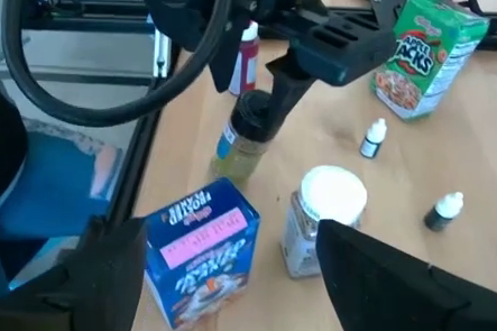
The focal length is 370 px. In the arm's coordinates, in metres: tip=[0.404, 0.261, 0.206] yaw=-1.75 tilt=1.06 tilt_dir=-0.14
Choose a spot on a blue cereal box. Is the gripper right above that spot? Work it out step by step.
Blue cereal box: pixel (201, 229)
Going straight down, the gripper lands: below the picture
Offset right in the picture ~ -0.016 m
Offset up in the picture ~ 0.057 m
Picture right, in the arm's axes = (cos(yaw), sin(yaw)) = (cos(-1.75), sin(-1.75)) = (-0.178, -0.984)
Picture up, in the arm's axes = (-sin(yaw), cos(yaw)) = (0.984, -0.178)
Move = offset right * picture right + offset up * picture up = -0.016 * (-0.178, -0.984) + 0.057 * (0.984, -0.178) = (0.059, 0.006) m
Target = tip + move = (0.404, 0.261) + (0.059, 0.006) = (0.463, 0.267) m
Distance to move = sqrt(0.059**2 + 0.006**2) = 0.059 m
Lined up (within 0.02 m)? 0.059 >= 0.02, so no
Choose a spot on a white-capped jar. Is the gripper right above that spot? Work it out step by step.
White-capped jar: pixel (329, 198)
Going straight down, the gripper lands: below the picture
Offset right in the picture ~ 0.070 m
Offset up in the picture ~ 0.092 m
Picture right, in the arm's axes = (cos(yaw), sin(yaw)) = (cos(-1.75), sin(-1.75)) = (-0.178, -0.984)
Picture up, in the arm's axes = (-sin(yaw), cos(yaw)) = (0.984, -0.178)
Move = offset right * picture right + offset up * picture up = 0.070 * (-0.178, -0.984) + 0.092 * (0.984, -0.178) = (0.078, -0.085) m
Target = tip + move = (0.404, 0.261) + (0.078, -0.085) = (0.482, 0.176) m
Distance to move = sqrt(0.078**2 + (-0.085)**2) = 0.115 m
Lined up (within 0.02 m)? 0.115 >= 0.02, so no
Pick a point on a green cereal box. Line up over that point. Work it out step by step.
Green cereal box: pixel (441, 30)
Going straight down, the gripper lands: below the picture
Offset right in the picture ~ 0.225 m
Offset up in the picture ~ 0.291 m
Picture right, in the arm's axes = (cos(yaw), sin(yaw)) = (cos(-1.75), sin(-1.75)) = (-0.178, -0.984)
Picture up, in the arm's axes = (-sin(yaw), cos(yaw)) = (0.984, -0.178)
Move = offset right * picture right + offset up * picture up = 0.225 * (-0.178, -0.984) + 0.291 * (0.984, -0.178) = (0.246, -0.273) m
Target = tip + move = (0.404, 0.261) + (0.246, -0.273) = (0.650, -0.012) m
Distance to move = sqrt(0.246**2 + (-0.273)**2) = 0.367 m
Lined up before moving (within 0.02 m)? 0.367 >= 0.02, so no
